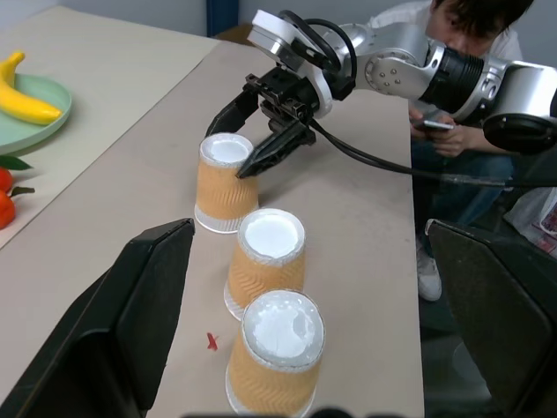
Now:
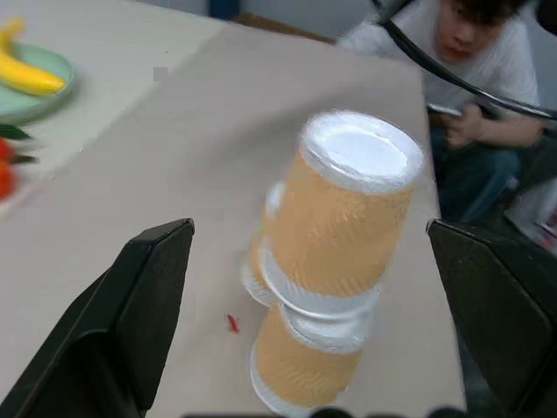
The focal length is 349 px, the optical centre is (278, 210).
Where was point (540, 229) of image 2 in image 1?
[540, 231]
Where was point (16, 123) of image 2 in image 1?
[16, 153]
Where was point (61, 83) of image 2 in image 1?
[58, 112]
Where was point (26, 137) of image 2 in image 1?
[26, 166]
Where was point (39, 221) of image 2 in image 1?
[36, 248]
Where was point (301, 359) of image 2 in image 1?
[263, 377]
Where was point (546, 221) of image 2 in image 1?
[546, 224]
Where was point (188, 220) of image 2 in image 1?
on the gripper
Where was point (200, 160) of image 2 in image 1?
[187, 184]
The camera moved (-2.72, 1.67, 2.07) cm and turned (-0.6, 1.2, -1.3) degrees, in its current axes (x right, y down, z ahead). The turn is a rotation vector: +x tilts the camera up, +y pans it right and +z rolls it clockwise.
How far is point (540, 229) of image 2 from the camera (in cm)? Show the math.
Match in image 1: (540, 231)
Lens distortion: small
With the camera's turn undone = (540, 231) rotated by (0.6, -1.2, 1.3) degrees = (528, 233)
Parallax in x = 528 - 540 = -12 px
Pixels from centre = 528 - 278 = 250 px
Depth = (focal length * move right - pixels from centre * move ahead) / parallax = (349 * (-2.72) - 250 * 2.07) / (-12) = (-949.28 - 517.5) / (-12) = -1466.78 / (-12) = 122.2 cm
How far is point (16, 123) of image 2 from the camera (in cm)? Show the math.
Match in image 1: (16, 153)
Lens distortion: small
With the camera's turn undone = (16, 153) rotated by (0.6, -1.2, 1.3) degrees = (5, 142)
Parallax in y = 142 - 123 = 19 px
Pixels from centre = 142 - 210 = -68 px
Depth = (focal length * move down - pixels from centre * move ahead) / parallax = (349 * 1.67 - (-68) * 2.07) / 19 = (582.83 - (-140.76)) / 19 = 723.59 / 19 = 38.1 cm
